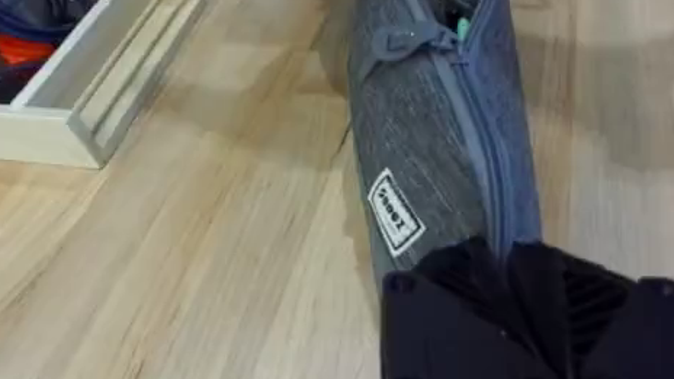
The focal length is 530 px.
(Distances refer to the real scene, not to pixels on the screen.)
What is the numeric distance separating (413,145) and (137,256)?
0.167 metres

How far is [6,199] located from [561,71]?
0.361 m

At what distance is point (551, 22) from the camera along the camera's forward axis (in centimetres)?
37.8

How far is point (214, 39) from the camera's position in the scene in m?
0.417

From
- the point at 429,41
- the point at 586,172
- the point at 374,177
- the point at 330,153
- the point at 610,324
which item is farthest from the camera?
the point at 330,153

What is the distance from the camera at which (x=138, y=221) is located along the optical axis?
313 millimetres

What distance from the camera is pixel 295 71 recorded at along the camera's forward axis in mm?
380

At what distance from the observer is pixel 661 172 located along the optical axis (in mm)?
284

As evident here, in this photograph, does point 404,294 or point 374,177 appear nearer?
point 404,294

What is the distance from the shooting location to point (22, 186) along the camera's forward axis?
1.124 feet

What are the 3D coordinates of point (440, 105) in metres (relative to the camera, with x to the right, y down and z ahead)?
(0.044, -0.035, 0.222)

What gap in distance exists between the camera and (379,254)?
9.73 inches

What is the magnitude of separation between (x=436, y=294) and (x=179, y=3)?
1.226 feet

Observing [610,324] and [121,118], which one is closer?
[610,324]

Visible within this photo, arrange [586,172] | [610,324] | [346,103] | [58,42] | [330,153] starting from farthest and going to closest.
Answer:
[58,42] > [346,103] > [330,153] > [586,172] > [610,324]

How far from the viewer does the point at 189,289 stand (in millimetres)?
279

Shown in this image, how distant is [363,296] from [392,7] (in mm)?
139

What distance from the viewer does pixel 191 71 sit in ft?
1.296

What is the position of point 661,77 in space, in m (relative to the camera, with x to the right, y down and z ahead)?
(0.209, -0.072, 0.331)

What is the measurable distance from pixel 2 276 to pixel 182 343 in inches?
4.67

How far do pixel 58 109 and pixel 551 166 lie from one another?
0.286m

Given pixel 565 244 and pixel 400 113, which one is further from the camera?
pixel 565 244

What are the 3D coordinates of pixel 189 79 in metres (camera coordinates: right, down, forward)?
(-0.105, -0.079, 0.390)
